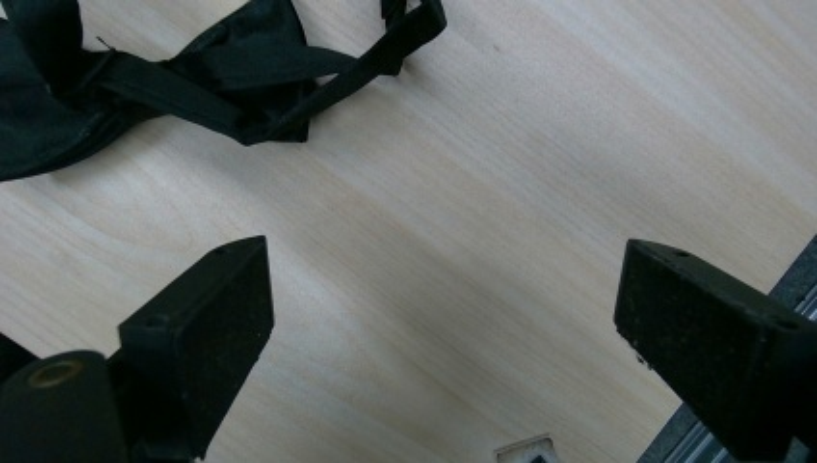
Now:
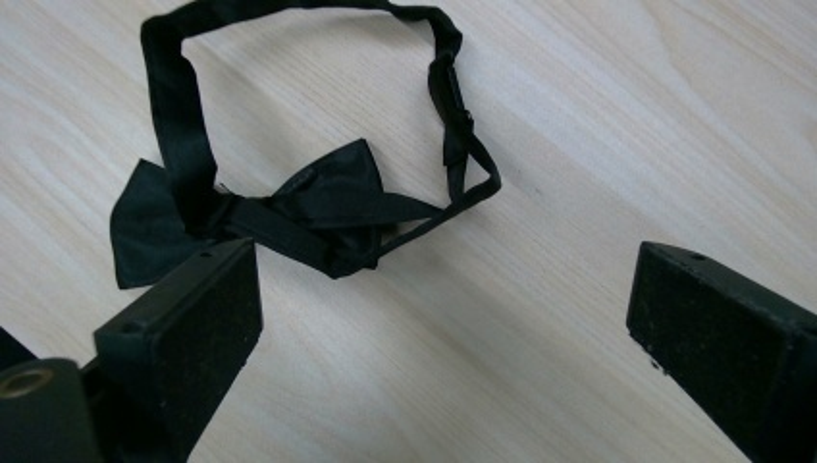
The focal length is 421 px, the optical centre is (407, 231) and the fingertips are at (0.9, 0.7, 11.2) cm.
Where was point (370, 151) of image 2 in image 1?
[292, 2]
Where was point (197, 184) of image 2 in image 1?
[60, 40]
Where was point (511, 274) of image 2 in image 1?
[467, 148]
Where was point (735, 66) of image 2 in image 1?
out of view
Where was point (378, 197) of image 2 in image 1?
[299, 52]
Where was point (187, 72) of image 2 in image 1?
out of view
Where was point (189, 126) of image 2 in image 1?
out of view
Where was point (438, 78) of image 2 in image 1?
out of view
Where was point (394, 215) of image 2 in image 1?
[317, 69]
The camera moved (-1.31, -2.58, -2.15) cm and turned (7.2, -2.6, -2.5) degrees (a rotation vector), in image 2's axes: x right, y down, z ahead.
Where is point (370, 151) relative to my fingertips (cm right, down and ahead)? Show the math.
Same point in image 1: (292, 2)
Lens distortion: small
Corrected for the turn = (292, 2) rotated by (-7.2, 2.6, 2.5) degrees = (327, 64)
Disparity in y = 64 - 151 = -87 px
Pixels from centre = 64 - 231 = -167 px
Depth = (focal length * move down - pixels from centre * move ahead) / disparity = (421 * (-2.58) - (-167) * (-2.15)) / (-87) = (-1086.18 - 359.05) / (-87) = -1445.23 / (-87) = 16.6 cm
Right of the camera = (x - centre x) * depth / focal length = (370 - 407) * 16.6 / 421 = -1.5 cm
Down from the camera = (y - centre y) * depth / focal length = (151 - 231) * 16.6 / 421 = -3.2 cm
Offset = (right, down, depth) - fingertips = (-1.5, -3.2, 16.6) - (0.9, 0.7, 11.2) = (-2.4, -3.9, 5.4) cm
If I closed now, would that point be between the fingertips? no
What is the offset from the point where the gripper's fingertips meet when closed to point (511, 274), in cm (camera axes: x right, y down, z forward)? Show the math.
Same point in image 1: (467, 148)
Lens distortion: small
Corrected for the turn = (467, 148) rotated by (-7.2, 2.6, 2.5) degrees = (488, 205)
Disparity in y = 205 - 274 = -69 px
Pixels from centre = 205 - 231 = -26 px
Depth = (focal length * move down - pixels from centre * move ahead) / disparity = (421 * (-2.58) - (-26) * (-2.15)) / (-69) = (-1086.18 - 55.9) / (-69) = -1142.08 / (-69) = 16.6 cm
Right of the camera = (x - centre x) * depth / focal length = (511 - 407) * 16.6 / 421 = 4.1 cm
Down from the camera = (y - centre y) * depth / focal length = (274 - 231) * 16.6 / 421 = 1.7 cm
Offset = (right, down, depth) - fingertips = (4.1, 1.7, 16.6) - (0.9, 0.7, 11.2) = (3.2, 1.0, 5.4) cm
If I closed now, would that point be between the fingertips? no
